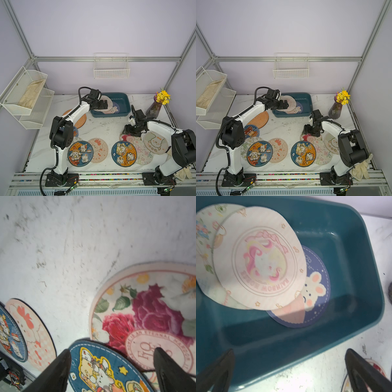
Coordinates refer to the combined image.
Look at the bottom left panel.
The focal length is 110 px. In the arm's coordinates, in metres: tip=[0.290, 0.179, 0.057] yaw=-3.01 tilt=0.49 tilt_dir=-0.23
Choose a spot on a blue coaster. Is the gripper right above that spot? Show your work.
Blue coaster: at (105, 367)
Spot straight below the gripper: (127, 328)
Offset right in the image ~ -0.031 m
Offset up in the image ~ -0.072 m
Image right, in the arm's axes = (cos(yaw), sin(yaw)) = (cos(-3.01), sin(-3.01)) = (-0.991, -0.131)
Image up, in the arm's axes = (-sin(yaw), cos(yaw)) = (0.131, -0.991)
Move = offset right * image right + offset up * image up = -0.031 * (-0.991, -0.131) + (-0.072) * (0.131, -0.991) = (0.021, 0.075) m
Goal = tip + move = (0.290, 0.179) + (0.021, 0.075) = (0.311, 0.254) m
Distance to move = sqrt(0.021**2 + 0.075**2) = 0.078 m
Lined up (within 0.02 m)? 0.078 >= 0.02, so no
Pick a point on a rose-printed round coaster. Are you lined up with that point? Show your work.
Rose-printed round coaster: at (168, 311)
Spot straight below the gripper: (127, 328)
Offset right in the image ~ 0.039 m
Offset up in the image ~ 0.030 m
Image right, in the arm's axes = (cos(yaw), sin(yaw)) = (cos(-3.01), sin(-3.01)) = (-0.991, -0.131)
Image up, in the arm's axes = (-sin(yaw), cos(yaw)) = (0.131, -0.991)
Move = offset right * image right + offset up * image up = 0.039 * (-0.991, -0.131) + 0.030 * (0.131, -0.991) = (-0.035, -0.035) m
Goal = tip + move = (0.290, 0.179) + (-0.035, -0.035) = (0.255, 0.144) m
Distance to move = sqrt((-0.035)**2 + (-0.035)**2) = 0.049 m
Lined up (within 0.02 m)? 0.049 >= 0.02, so no
